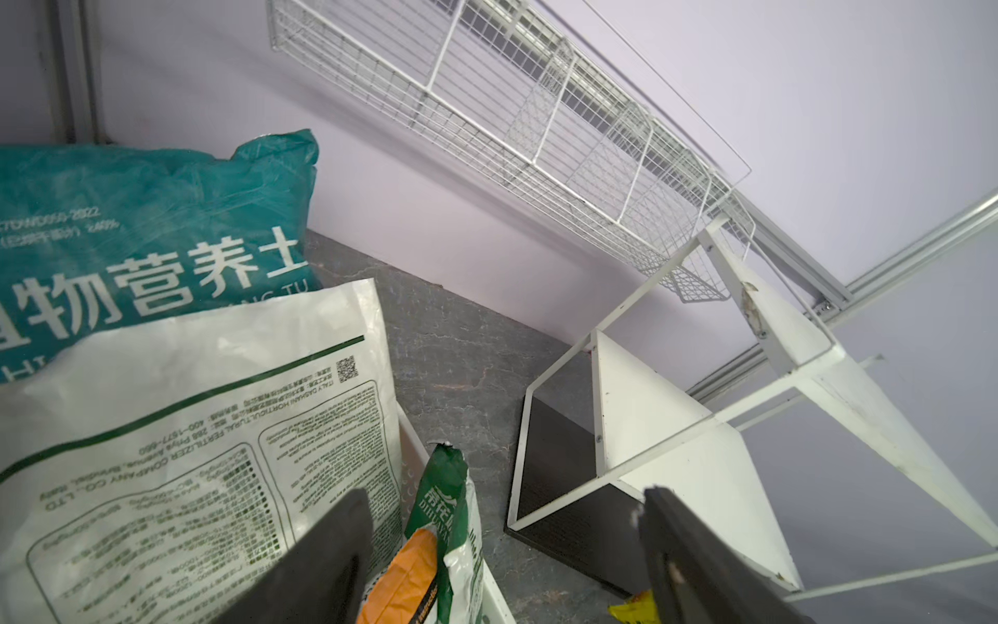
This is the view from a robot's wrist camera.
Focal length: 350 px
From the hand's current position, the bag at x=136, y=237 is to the left.
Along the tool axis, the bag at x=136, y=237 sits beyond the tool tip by 121 millimetres.
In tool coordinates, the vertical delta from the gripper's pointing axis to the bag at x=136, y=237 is 35 millimetres up.
